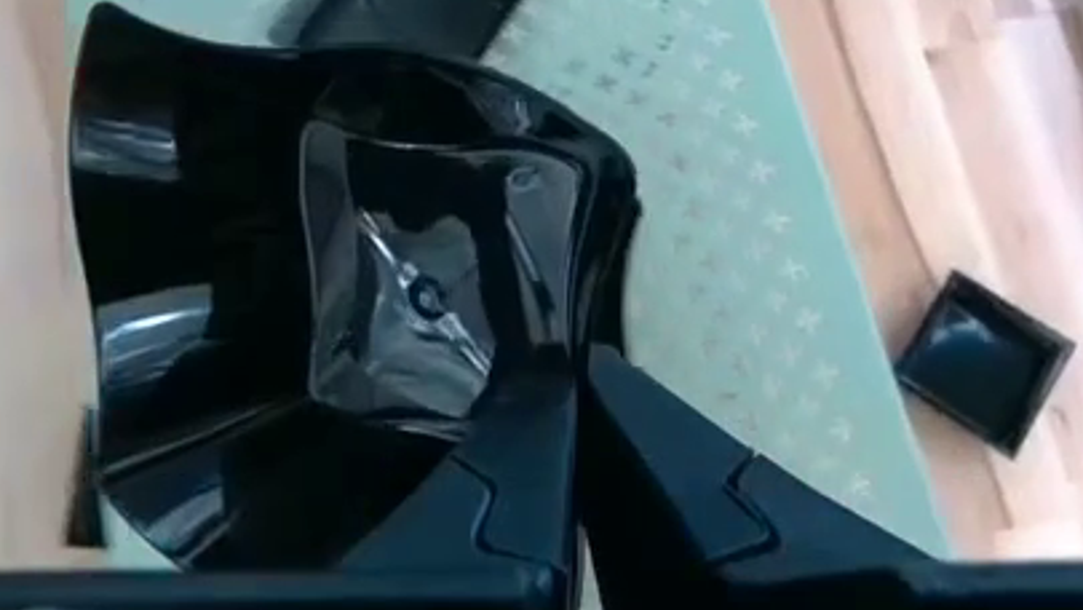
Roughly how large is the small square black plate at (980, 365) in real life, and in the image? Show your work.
True size ≈ 5.9 cm
Edge pixels: (950, 417), (1016, 309)
Size in the image = sqrt((1016 - 950)^2 + (417 - 309)^2) = 127 px
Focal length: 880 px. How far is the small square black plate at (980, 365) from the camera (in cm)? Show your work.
Depth = focal length * true size / size in the image = 880 * 5.9 / 127 = 40.9 cm
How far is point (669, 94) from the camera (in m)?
0.278
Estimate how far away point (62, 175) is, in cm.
43.6
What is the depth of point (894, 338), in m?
0.406
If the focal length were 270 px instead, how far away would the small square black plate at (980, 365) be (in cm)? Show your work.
Depth = focal length * true size / size in the image = 270 * 5.9 / 127 = 12.5 cm
